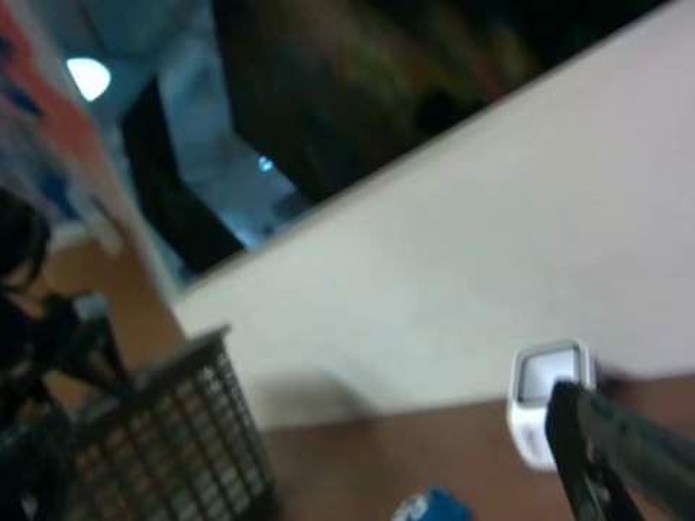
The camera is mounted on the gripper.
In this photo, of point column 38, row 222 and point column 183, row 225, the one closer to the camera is point column 38, row 222.
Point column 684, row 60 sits 0.47 m from the camera.
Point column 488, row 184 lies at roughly 0.60 m from the camera.
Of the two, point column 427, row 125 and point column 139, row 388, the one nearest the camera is point column 139, row 388.
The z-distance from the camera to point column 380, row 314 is 0.76 m.
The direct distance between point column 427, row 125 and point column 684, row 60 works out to 0.28 m.
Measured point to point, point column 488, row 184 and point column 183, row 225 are 0.67 m apart.
